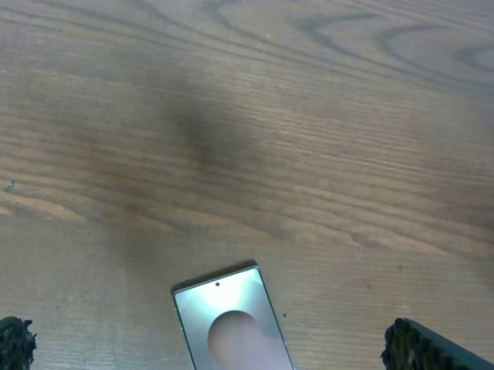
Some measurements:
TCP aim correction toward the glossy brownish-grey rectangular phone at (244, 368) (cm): 3 to the right, then 17 down
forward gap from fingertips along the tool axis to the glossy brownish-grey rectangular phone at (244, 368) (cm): 14
